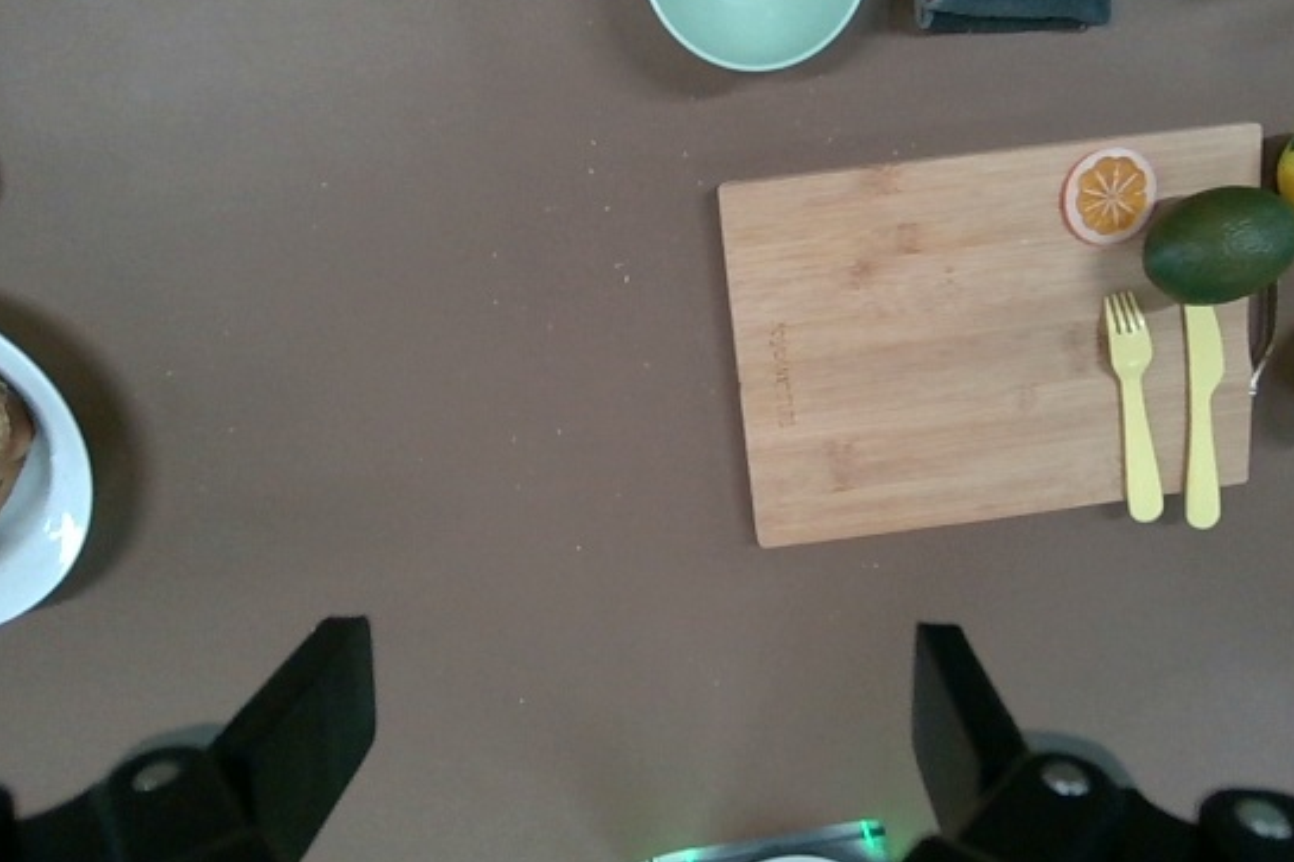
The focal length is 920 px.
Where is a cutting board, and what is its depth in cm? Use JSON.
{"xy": [922, 347], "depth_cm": 57.1}
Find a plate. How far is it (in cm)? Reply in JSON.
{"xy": [24, 556], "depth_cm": 56.9}
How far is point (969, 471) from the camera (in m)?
0.594
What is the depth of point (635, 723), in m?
0.647
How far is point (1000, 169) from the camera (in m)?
0.545
